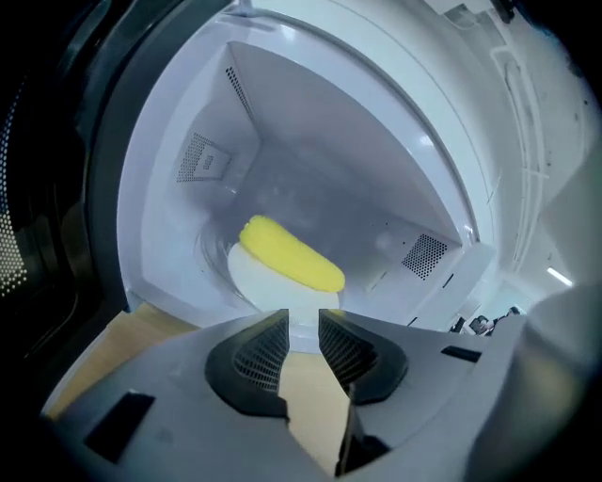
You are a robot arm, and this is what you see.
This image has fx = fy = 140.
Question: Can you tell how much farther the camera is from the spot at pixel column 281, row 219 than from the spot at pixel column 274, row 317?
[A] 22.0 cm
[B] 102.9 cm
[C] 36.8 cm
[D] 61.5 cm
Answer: A

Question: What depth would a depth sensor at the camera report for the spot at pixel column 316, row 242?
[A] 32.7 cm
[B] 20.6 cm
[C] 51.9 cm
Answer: A

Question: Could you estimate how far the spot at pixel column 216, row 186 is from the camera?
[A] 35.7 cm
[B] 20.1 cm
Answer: B

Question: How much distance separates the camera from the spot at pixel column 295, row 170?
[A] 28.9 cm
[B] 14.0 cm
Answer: A

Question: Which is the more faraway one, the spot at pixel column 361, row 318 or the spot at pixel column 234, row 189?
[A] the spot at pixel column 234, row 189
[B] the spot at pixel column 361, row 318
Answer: A

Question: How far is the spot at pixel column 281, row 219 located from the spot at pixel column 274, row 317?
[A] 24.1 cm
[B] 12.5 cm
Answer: A

